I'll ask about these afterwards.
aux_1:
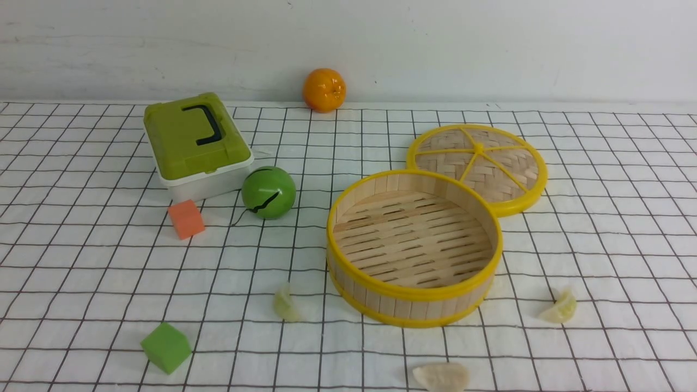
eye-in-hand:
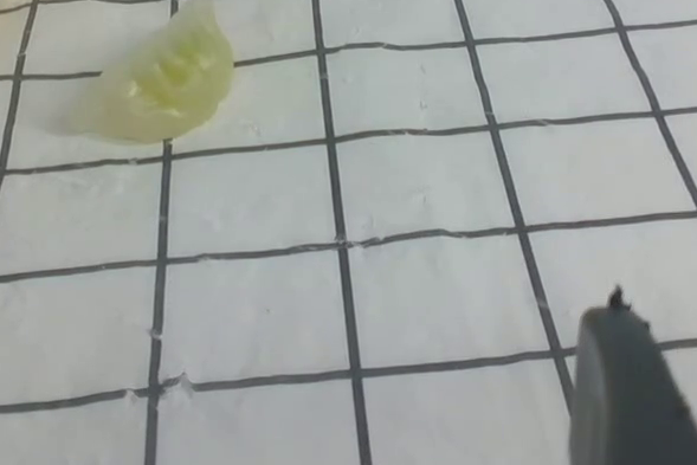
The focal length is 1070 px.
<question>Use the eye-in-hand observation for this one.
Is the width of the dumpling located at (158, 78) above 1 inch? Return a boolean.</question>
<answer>True</answer>
